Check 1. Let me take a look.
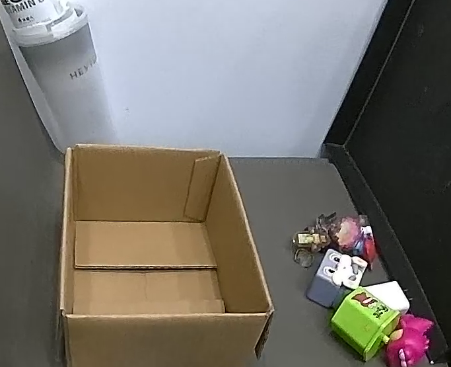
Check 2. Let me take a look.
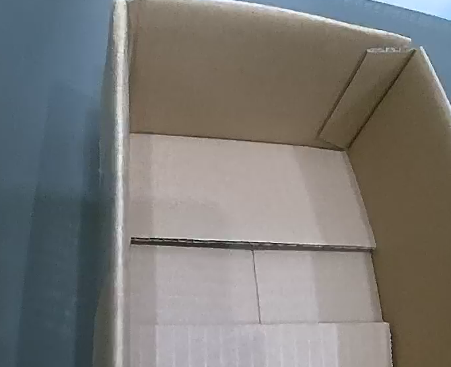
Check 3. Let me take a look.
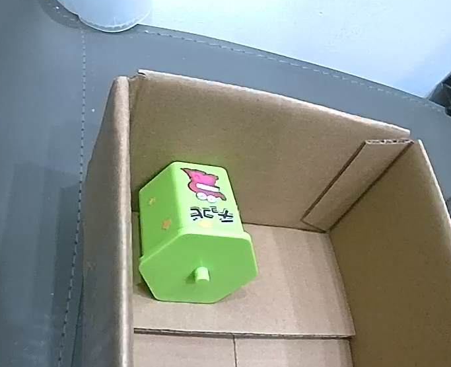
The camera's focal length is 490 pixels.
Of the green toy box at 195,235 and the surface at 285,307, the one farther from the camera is the surface at 285,307.
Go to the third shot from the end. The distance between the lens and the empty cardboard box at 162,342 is 34 cm.
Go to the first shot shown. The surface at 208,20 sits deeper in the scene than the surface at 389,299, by 8 cm.
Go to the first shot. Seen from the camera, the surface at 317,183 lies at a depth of 65 cm.
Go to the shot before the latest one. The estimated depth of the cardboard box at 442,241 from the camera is 21 cm.
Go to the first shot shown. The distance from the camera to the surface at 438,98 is 52 cm.
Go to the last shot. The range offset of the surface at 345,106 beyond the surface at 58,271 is 16 cm.
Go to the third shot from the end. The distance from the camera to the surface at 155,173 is 48 cm.
